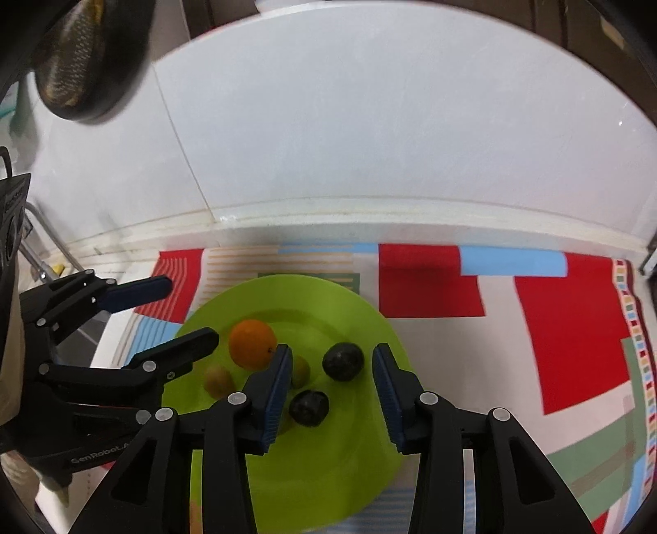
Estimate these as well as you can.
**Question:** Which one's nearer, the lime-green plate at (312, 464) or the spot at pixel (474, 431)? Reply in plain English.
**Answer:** Of the lime-green plate at (312, 464) and the spot at pixel (474, 431), nearest the camera position is the spot at pixel (474, 431).

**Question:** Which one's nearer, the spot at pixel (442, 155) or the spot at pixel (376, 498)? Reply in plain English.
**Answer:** Of the spot at pixel (442, 155) and the spot at pixel (376, 498), nearest the camera position is the spot at pixel (376, 498).

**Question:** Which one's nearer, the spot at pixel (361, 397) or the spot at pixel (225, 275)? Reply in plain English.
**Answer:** Of the spot at pixel (361, 397) and the spot at pixel (225, 275), nearest the camera position is the spot at pixel (361, 397).

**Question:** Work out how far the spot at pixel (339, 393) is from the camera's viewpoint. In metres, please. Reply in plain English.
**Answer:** From the viewpoint of this photo, the spot at pixel (339, 393) is 0.176 m away.

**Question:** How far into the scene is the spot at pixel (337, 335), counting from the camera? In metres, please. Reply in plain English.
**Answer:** The picture puts the spot at pixel (337, 335) at a depth of 0.202 m.

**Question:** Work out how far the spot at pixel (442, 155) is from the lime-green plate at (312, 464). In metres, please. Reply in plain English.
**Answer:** The direct distance between the spot at pixel (442, 155) and the lime-green plate at (312, 464) works out to 0.264 m.

